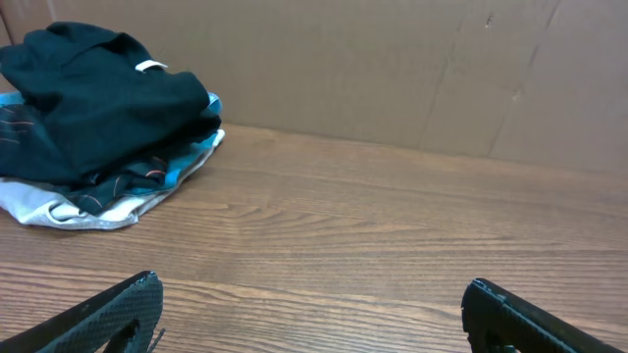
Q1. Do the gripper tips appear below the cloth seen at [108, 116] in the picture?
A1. Yes.

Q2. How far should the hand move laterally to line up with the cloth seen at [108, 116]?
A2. Left by 7.9 in.

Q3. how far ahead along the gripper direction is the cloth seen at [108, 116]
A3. 9.0 in.

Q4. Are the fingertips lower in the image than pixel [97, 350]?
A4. No.

